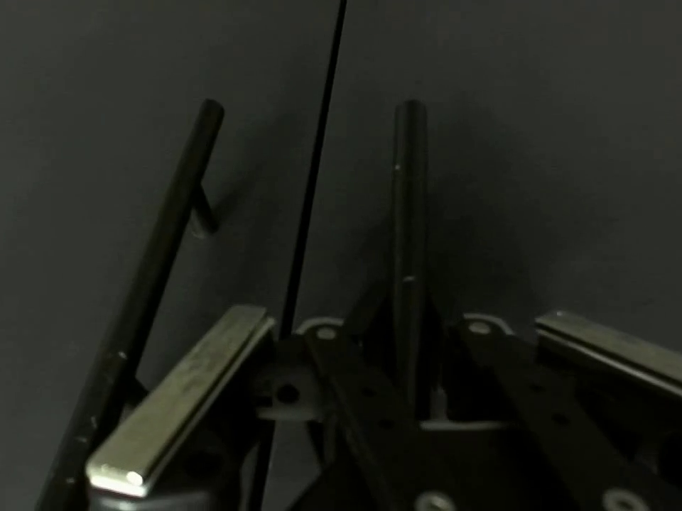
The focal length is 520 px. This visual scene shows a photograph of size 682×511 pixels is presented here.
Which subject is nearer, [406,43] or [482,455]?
[482,455]

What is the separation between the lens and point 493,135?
0.768 feet

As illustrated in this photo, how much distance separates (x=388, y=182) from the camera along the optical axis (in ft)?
0.731

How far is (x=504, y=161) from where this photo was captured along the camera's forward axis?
0.734ft

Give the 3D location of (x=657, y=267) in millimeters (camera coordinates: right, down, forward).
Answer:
(108, 4, 185)

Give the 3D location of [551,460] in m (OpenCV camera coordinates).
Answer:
(0.031, 0.031, 0.080)

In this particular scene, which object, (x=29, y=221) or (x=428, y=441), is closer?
(x=428, y=441)

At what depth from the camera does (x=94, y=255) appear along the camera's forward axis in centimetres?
20.9

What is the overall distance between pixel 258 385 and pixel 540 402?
5.3 cm

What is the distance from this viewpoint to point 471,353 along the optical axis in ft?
0.385

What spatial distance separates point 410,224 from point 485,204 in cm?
6.0

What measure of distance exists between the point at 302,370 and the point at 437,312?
0.164 ft

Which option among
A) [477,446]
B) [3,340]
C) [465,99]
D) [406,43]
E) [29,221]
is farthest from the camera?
[406,43]

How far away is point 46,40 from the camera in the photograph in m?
0.319

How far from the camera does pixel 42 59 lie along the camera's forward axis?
30.6cm

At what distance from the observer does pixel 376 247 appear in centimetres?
20.2

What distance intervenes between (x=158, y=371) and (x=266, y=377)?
8.6 cm

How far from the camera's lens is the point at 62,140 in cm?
25.6

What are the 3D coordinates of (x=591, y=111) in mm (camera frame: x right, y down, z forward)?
(111, -64, 238)

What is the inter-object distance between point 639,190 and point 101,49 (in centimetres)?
29.6

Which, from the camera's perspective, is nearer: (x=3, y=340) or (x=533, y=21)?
(x=3, y=340)

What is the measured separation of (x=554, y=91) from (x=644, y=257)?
0.323 feet

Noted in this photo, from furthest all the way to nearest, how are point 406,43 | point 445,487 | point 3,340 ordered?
point 406,43
point 3,340
point 445,487
